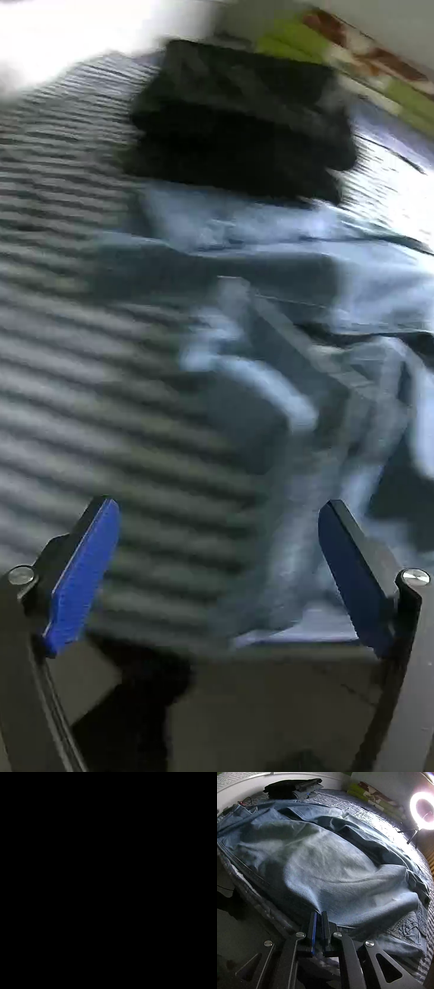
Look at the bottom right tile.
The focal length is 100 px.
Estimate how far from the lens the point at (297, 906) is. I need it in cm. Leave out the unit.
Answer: 12.1
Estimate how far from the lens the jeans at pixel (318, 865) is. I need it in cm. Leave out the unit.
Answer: 15.6
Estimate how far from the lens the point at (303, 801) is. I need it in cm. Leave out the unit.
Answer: 43.2
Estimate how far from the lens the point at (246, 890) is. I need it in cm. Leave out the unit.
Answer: 11.6
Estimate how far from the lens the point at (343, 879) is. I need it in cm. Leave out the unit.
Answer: 15.7
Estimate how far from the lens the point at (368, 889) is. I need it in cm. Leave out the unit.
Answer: 15.7
